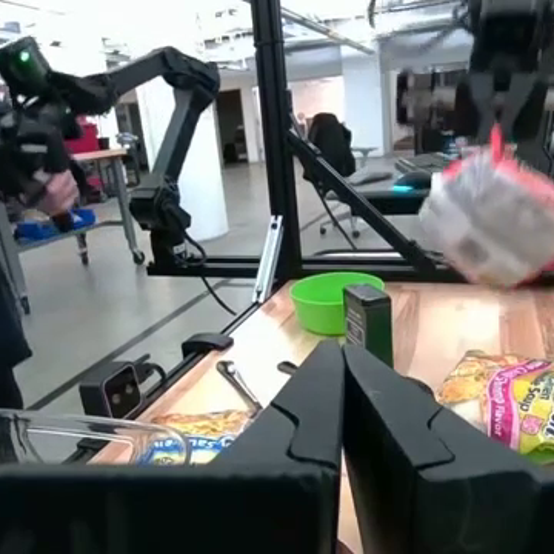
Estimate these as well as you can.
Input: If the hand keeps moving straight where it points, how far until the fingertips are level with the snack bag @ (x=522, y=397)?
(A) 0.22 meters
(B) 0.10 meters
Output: A
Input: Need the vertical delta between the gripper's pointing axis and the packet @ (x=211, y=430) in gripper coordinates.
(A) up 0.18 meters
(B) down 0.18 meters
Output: B
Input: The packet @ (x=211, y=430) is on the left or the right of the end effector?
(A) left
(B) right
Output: A
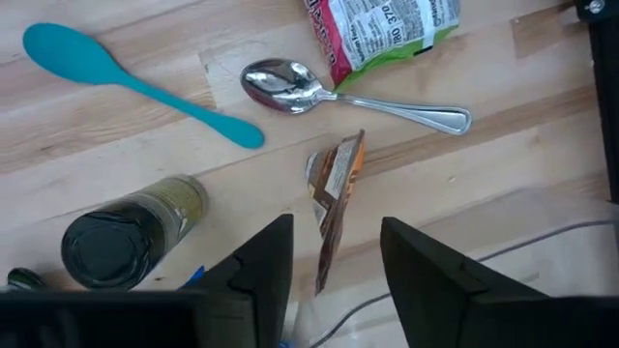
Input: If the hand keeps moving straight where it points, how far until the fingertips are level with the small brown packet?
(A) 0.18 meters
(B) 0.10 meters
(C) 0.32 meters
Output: B
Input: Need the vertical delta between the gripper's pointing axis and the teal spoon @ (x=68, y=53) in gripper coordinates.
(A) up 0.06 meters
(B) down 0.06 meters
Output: A
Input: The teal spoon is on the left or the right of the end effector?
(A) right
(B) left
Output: B
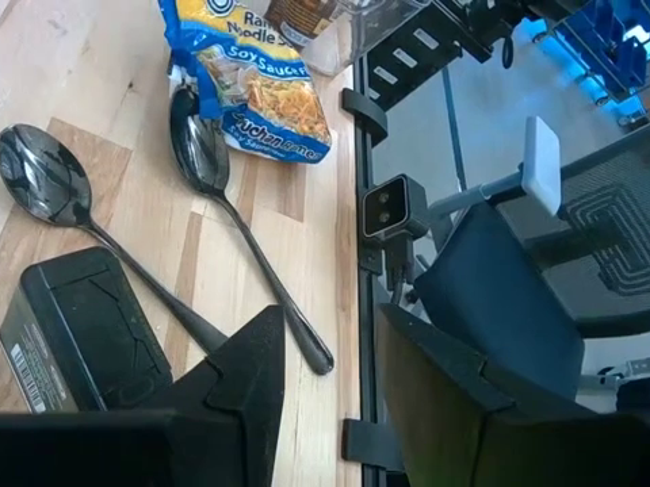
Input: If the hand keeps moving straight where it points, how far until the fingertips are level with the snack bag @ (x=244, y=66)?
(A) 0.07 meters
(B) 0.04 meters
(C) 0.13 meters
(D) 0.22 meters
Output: D
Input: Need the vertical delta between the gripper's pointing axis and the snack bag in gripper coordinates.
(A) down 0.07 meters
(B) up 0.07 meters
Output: B
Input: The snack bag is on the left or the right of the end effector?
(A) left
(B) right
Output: A
